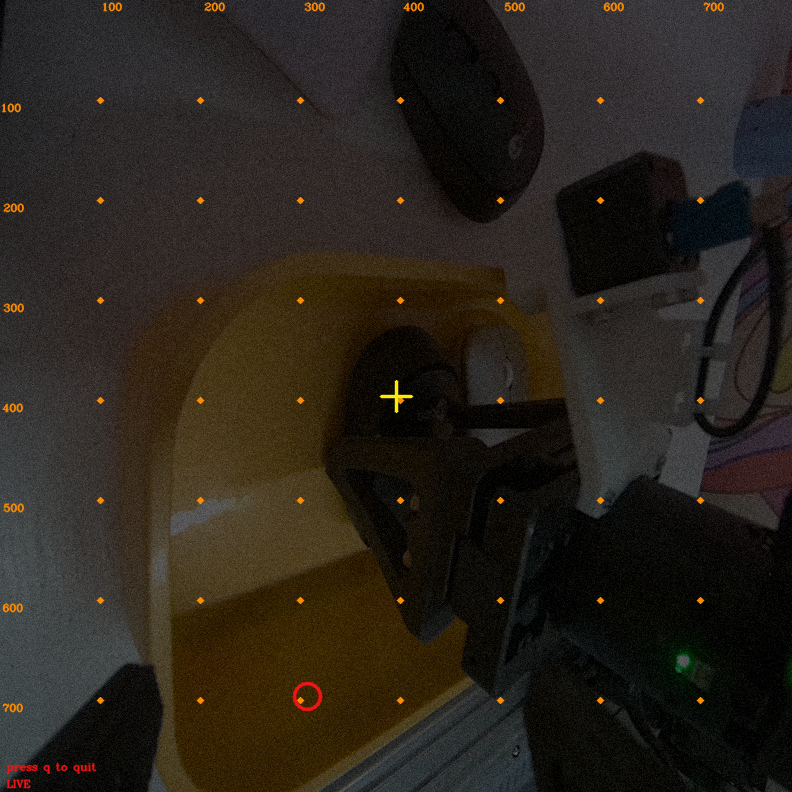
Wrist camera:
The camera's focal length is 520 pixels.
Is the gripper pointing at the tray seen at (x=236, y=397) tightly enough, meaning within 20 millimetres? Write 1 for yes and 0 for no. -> 0
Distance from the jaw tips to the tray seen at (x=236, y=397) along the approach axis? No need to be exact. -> About 114 millimetres.
